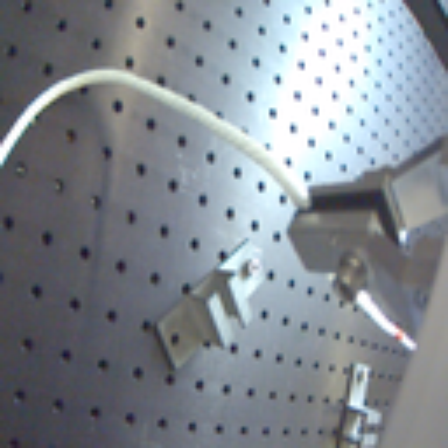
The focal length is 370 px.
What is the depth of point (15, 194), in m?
0.189
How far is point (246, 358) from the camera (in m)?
0.285
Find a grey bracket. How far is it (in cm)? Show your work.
Pixel: (208, 313)
Edges: (170, 358), (262, 266)
Size in pixels = √((262 - 170)² + (358 - 266)²) = 130 px
Real size ≈ 8.8 cm
Depth = focal length × real size / size in pixels = 370 × 8.8 / 130 = 25.0 cm
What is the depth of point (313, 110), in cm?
33.7
